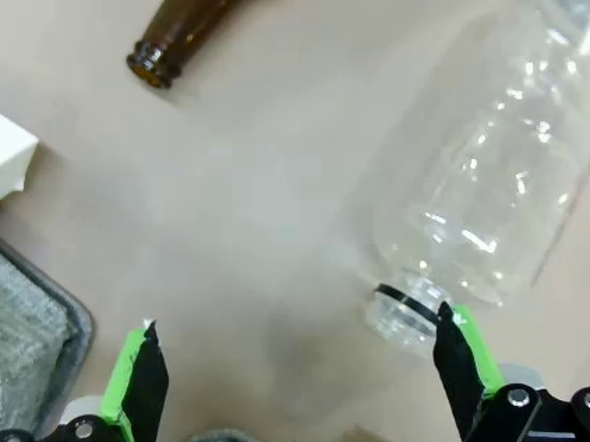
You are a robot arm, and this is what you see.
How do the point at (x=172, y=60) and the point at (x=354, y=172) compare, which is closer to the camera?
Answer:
the point at (x=172, y=60)
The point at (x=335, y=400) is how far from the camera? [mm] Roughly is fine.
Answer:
252 millimetres
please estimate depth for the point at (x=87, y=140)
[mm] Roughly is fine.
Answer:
244 millimetres
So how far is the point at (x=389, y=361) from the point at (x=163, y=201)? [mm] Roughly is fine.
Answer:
142 millimetres
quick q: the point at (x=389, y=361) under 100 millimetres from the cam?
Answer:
no
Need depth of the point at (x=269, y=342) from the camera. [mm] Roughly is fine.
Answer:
249 millimetres
